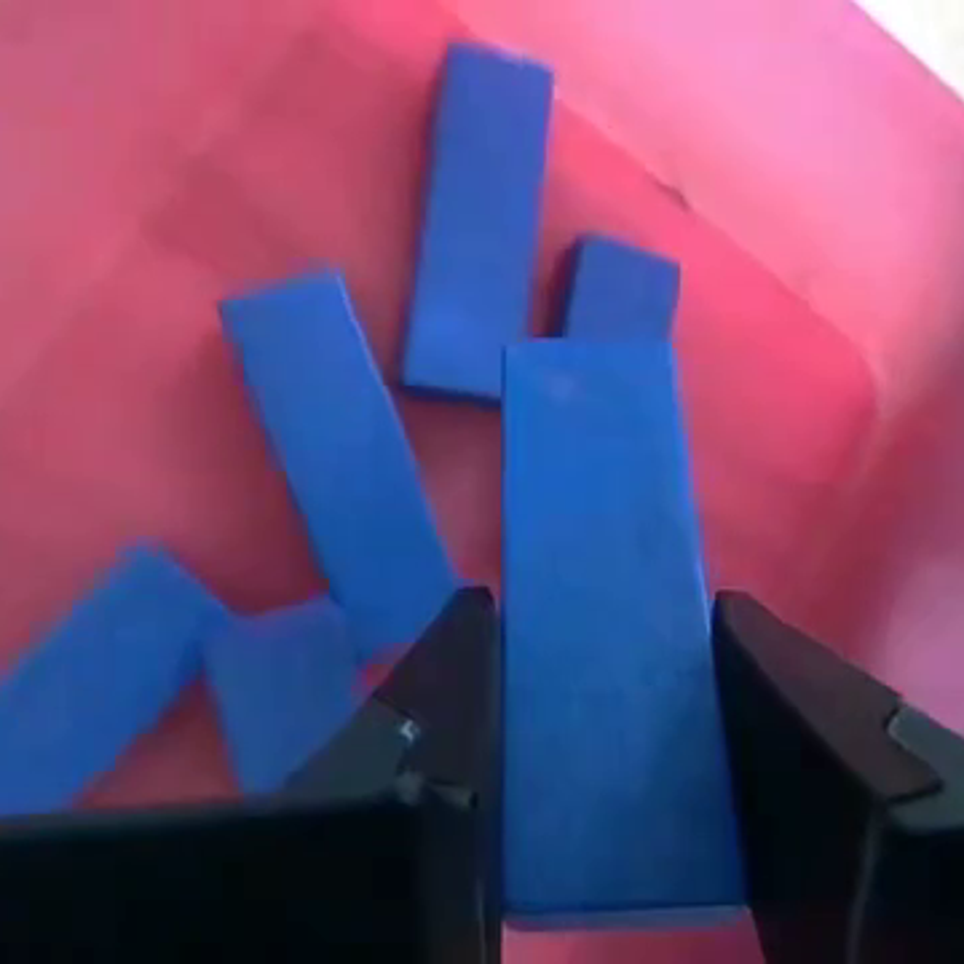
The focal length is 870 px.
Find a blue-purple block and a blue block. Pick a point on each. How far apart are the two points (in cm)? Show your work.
Blue-purple block: at (89, 692), depth ≈ 15.7 cm
Blue block: at (617, 820), depth ≈ 8.4 cm
Difference across the image ≈ 9.1 cm
Depth difference = 15.7 - 8.4 = 7.3 cm
Distance = √(difference across the image² + depth difference²) = √(9.1² + 7.3²) = 11.7 cm
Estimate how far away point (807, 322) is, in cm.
22.7
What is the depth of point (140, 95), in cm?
17.9
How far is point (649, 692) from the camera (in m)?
0.091
